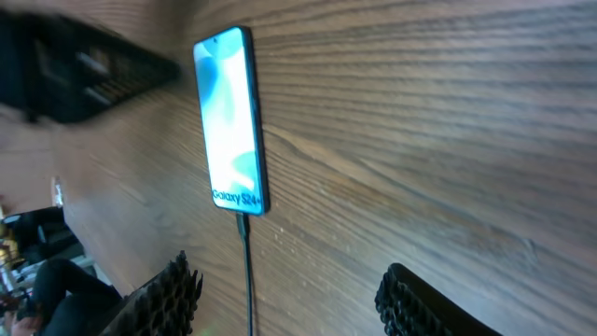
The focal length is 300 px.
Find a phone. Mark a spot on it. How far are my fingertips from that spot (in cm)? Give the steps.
Where the fingertips would meet: pixel (295, 277), depth: about 9.5 cm
Phone: pixel (222, 52), depth: about 25.4 cm
Forward = object depth - fingertip depth = 25.4 - 9.5 = 15.9 cm
Right of the fingertips: about -6.1 cm
Down from the fingertips: about -13.1 cm
Straight-line distance = sqrt(forward^2 + right^2 + down^2) = sqrt(15.9^2 + (-6.1)^2 + (-13.1)^2) = 21.5 cm
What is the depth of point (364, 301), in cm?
21.9
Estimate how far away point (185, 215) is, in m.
0.356
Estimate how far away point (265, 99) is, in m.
0.244
